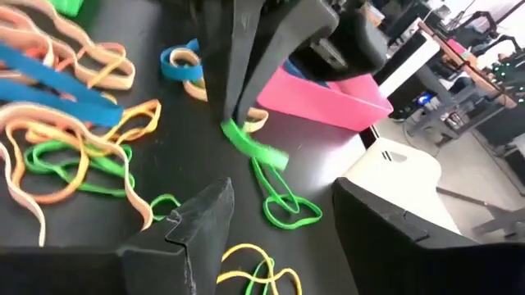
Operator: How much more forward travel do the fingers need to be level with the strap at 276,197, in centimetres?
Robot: Something like 15.5 centimetres.
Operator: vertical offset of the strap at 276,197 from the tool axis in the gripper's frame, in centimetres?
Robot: Move 9.9 centimetres down.
